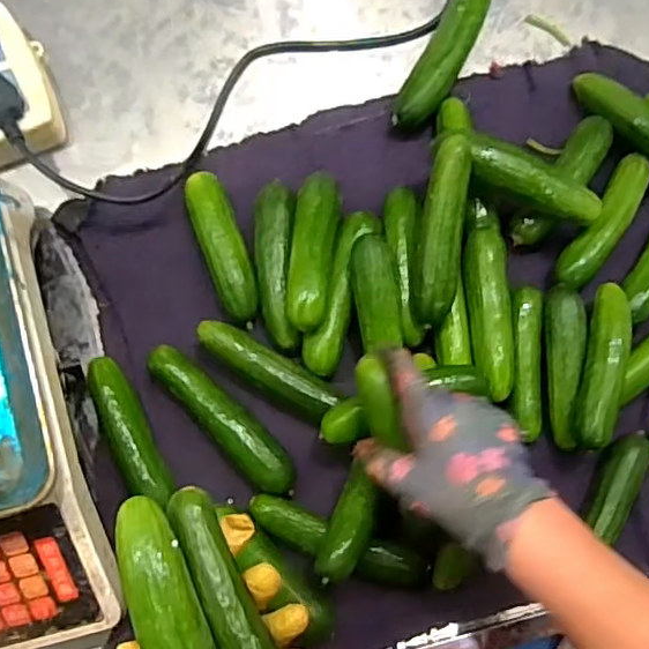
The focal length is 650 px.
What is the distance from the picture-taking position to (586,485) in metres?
0.478

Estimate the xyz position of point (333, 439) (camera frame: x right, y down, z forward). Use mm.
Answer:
(7, 83, 455)

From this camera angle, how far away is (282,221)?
1.689 ft

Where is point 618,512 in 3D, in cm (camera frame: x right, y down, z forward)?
(22.2, 14.1, 45.9)

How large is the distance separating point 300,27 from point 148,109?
139 millimetres

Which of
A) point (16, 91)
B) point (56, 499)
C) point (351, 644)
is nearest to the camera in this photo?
point (56, 499)

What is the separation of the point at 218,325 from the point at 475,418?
205 mm

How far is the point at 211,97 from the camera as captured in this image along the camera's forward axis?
1.876 ft

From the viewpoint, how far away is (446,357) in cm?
50.1

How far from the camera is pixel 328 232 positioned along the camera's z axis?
0.504 m

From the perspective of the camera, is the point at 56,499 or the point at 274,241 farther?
the point at 274,241

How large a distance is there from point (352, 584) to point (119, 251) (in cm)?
30.7

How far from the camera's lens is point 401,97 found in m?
0.557

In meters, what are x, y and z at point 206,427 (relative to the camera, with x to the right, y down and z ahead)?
(-0.085, 0.079, 0.478)

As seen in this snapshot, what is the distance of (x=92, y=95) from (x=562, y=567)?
0.489 metres

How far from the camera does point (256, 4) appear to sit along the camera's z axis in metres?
0.595

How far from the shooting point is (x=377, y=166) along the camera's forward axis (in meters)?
0.568

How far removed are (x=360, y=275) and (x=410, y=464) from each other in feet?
0.497

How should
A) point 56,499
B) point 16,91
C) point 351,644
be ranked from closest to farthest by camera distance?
point 56,499 → point 351,644 → point 16,91

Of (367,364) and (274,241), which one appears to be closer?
(367,364)

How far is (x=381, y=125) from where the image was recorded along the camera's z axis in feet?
1.860

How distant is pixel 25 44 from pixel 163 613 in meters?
0.439

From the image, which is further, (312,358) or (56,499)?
(312,358)
